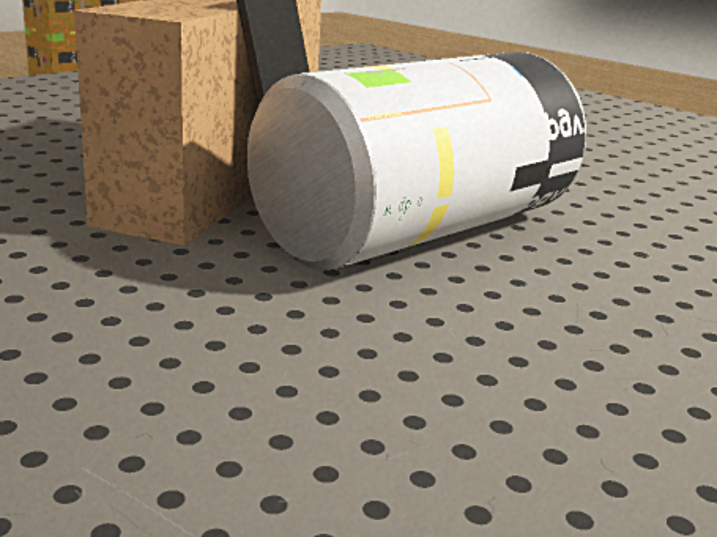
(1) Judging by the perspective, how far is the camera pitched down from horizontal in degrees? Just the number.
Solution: 24
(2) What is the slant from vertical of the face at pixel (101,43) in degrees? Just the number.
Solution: 0
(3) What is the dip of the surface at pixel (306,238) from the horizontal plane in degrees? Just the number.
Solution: 90
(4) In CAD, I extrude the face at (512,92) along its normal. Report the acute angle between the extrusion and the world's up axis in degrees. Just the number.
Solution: 41
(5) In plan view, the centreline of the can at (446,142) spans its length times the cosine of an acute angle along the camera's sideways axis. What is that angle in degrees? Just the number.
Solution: 42
